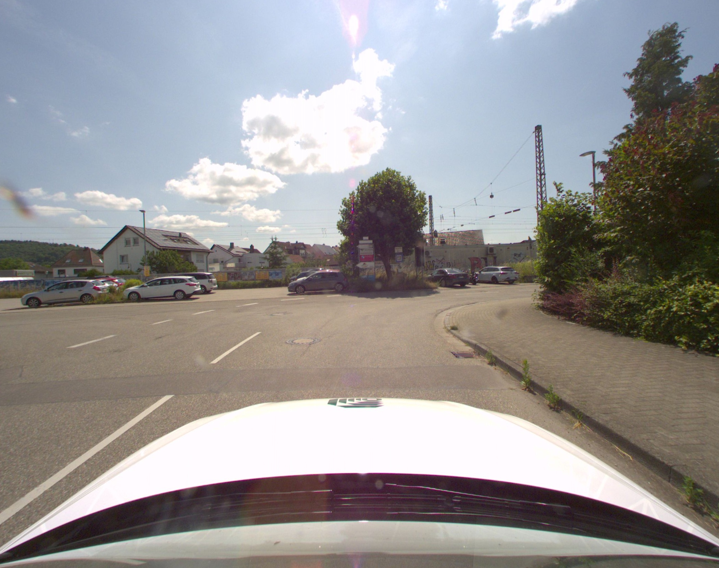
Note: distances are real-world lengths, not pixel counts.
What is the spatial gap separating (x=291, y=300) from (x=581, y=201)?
1458 cm

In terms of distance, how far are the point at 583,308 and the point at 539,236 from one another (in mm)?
4152

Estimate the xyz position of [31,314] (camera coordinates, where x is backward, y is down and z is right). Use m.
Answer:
(-16.31, 1.52, -16.65)

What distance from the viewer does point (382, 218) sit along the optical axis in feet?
79.6

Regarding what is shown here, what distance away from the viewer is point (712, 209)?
7.54 metres

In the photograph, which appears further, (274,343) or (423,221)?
(423,221)

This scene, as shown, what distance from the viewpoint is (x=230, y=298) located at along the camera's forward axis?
68.9ft

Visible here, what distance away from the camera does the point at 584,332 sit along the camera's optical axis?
6861 mm

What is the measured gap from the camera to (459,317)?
10.5 meters

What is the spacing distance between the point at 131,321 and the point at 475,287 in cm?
2095

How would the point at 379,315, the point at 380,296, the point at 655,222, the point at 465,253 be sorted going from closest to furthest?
the point at 655,222
the point at 379,315
the point at 380,296
the point at 465,253

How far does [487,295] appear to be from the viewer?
63.2 feet

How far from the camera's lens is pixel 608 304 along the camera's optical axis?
275 inches

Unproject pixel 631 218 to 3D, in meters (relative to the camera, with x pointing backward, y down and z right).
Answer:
(-6.68, -1.29, 5.38)

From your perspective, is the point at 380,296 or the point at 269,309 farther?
the point at 380,296

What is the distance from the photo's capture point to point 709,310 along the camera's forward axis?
5.02 meters

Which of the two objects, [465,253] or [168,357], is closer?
[168,357]

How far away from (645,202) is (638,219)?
337mm

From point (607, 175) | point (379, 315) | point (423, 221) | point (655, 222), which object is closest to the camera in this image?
point (655, 222)

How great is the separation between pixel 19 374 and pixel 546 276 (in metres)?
13.5

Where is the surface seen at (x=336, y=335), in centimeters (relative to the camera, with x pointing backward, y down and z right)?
(-824, 125, -59)

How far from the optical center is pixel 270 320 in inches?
450

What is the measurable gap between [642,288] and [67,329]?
16.4 metres
